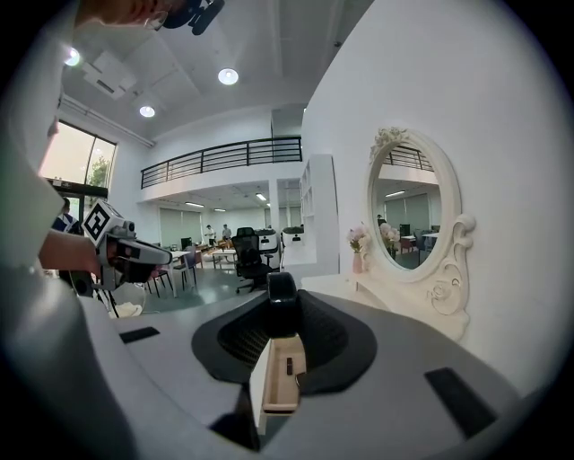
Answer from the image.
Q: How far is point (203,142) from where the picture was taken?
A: 3.56 m.
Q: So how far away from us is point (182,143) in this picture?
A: 3.53 m.
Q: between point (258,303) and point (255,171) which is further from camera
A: Point (255,171).
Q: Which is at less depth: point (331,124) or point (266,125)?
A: Point (331,124).
